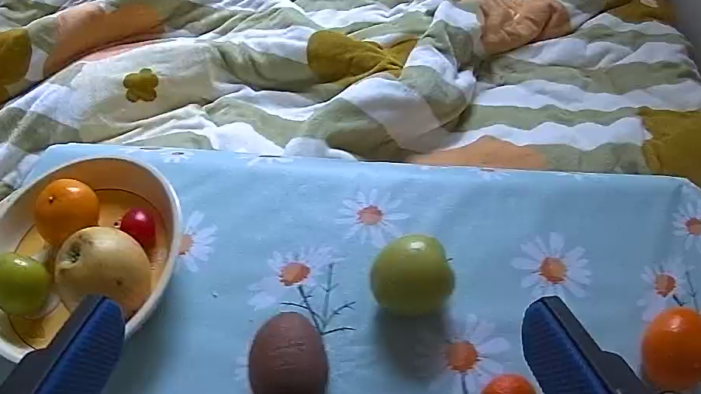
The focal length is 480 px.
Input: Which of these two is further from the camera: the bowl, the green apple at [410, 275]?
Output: bowl
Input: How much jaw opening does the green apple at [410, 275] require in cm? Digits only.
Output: 5.0
